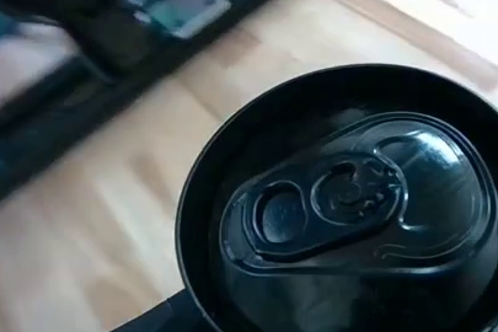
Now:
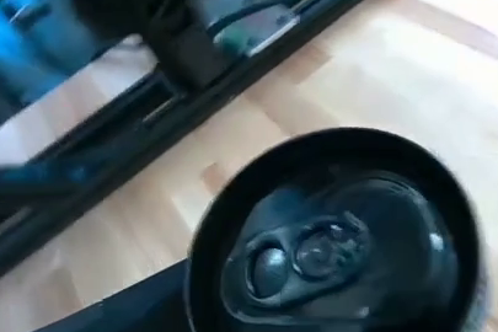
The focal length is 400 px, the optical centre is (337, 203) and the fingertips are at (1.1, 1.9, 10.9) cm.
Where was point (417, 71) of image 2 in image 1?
[344, 56]
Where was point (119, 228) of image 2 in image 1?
[43, 219]
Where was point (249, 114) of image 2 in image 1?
[178, 98]
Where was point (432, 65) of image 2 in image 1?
[358, 50]
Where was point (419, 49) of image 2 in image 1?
[346, 34]
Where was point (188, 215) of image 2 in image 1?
[118, 204]
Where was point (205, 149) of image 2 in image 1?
[134, 134]
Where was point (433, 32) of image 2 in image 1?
[360, 16]
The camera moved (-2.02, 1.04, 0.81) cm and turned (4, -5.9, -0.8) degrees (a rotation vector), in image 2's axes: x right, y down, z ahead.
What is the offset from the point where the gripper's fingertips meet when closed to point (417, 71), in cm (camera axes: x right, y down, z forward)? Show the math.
In image 1: (344, 56)
Lens distortion: small
With the camera's turn undone = (344, 56) rotated by (-4, 5.9, 0.8) degrees = (387, 86)
Parallax in x = 387 - 417 = -30 px
Pixels from centre = 387 - 337 = 50 px
Depth = (focal length * move right - pixels from centre * move ahead) / parallax = (400 * (-2.02) - 50 * 0.81) / (-30) = (-808 - 40.5) / (-30) = -848.5 / (-30) = 28.3 cm
Right of the camera = (x - centre x) * depth / focal length = (417 - 337) * 28.3 / 400 = 5.7 cm
Down from the camera = (y - centre y) * depth / focal length = (71 - 203) * 28.3 / 400 = -9.3 cm
Offset = (right, down, depth) - fingertips = (5.7, -9.3, 28.3) - (1.1, 1.9, 10.9) = (4.6, -11.2, 17.4) cm
Between the fingers? no
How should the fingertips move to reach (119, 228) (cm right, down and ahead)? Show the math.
In image 1: (43, 219)
Lens distortion: small, but the parallax is too slight for a reliable depth
Estimated depth ~ 28.8 cm
Right of the camera = (x - centre x) * depth / focal length = (119 - 337) * 28.8 / 400 = -15.7 cm
Down from the camera = (y - centre y) * depth / focal length = (228 - 203) * 28.8 / 400 = 1.8 cm
Offset = (right, down, depth) - fingertips = (-15.7, 1.8, 28.8) - (1.1, 1.9, 10.9) = (-16.8, -0.1, 17.9) cm
Between the fingers? no
